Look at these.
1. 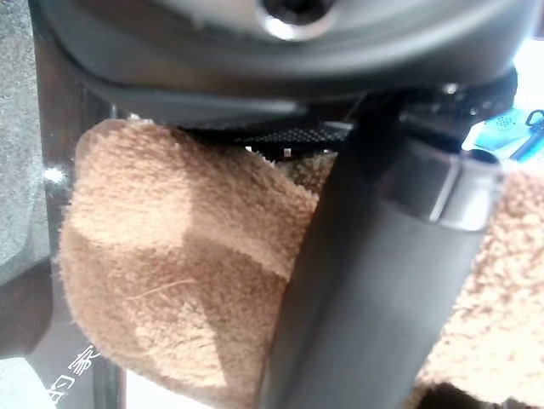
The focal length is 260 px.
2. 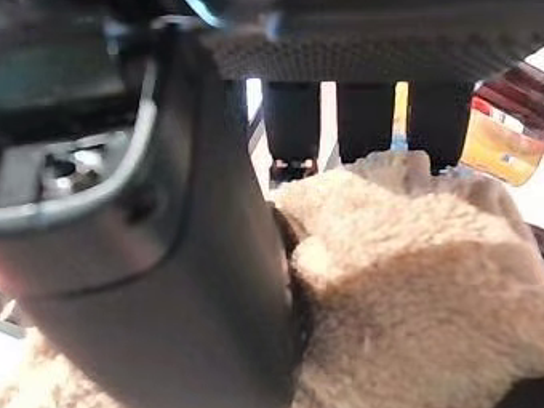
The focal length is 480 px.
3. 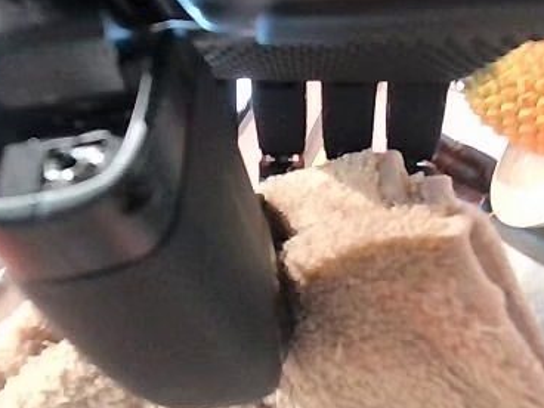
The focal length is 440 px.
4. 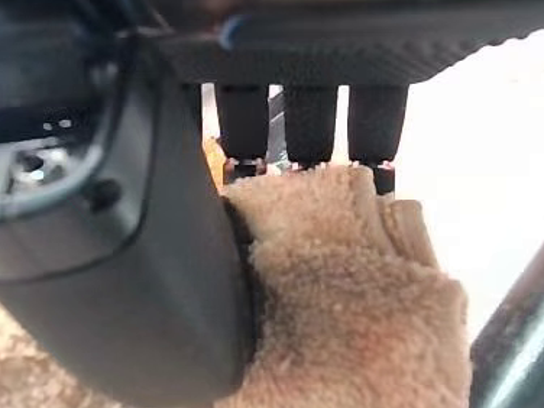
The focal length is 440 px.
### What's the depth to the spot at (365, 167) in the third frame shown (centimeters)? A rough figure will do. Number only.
9

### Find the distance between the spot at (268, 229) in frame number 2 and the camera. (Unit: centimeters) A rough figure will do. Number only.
8

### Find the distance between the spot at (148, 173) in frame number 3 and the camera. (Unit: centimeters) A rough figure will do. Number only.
6

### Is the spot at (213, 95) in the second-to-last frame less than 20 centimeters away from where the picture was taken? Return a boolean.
true

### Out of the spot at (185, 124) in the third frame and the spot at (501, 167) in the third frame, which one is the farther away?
spot at (501, 167) in the third frame

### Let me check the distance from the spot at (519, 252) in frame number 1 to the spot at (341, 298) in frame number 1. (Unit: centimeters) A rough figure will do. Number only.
5

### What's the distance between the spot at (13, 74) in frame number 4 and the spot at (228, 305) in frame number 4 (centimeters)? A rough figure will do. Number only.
5

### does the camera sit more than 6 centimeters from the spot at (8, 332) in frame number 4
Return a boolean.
true

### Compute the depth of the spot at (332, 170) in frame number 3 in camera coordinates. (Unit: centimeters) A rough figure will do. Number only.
10

